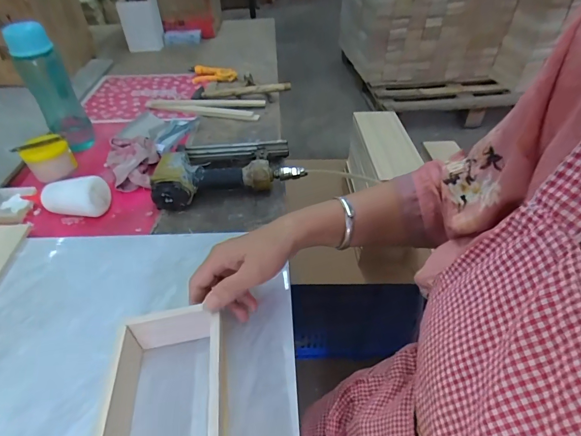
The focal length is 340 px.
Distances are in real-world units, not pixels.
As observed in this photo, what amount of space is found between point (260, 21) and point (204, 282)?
118.7cm

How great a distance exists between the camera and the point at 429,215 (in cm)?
37.6

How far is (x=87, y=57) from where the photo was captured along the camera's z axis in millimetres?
1100

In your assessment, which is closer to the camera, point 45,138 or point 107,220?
point 107,220

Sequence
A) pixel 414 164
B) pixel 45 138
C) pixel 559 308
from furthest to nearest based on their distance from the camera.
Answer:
1. pixel 414 164
2. pixel 45 138
3. pixel 559 308

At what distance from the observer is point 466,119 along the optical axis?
2.07m

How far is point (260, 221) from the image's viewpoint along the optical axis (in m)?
0.54

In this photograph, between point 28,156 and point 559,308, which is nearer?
point 559,308

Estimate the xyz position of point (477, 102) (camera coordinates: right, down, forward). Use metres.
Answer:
(1.118, -0.696, 2.113)

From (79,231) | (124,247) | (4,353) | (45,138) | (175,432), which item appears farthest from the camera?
(45,138)

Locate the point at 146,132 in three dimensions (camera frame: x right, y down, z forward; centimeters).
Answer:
(-30.9, -18.4, 71.4)

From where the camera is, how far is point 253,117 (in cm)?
78.9

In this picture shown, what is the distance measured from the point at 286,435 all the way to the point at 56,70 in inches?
28.44

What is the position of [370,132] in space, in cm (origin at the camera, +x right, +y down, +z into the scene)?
(19.5, -21.2, 85.3)

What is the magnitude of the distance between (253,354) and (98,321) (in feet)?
0.63

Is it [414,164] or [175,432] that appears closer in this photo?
[175,432]

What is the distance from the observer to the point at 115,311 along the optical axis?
0.40m

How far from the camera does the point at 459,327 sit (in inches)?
7.82

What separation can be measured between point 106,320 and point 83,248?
131 mm

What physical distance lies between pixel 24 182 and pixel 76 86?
48.5 centimetres

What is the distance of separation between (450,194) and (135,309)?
0.38 m

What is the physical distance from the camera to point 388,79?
220.0 centimetres

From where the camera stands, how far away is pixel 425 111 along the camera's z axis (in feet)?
6.92
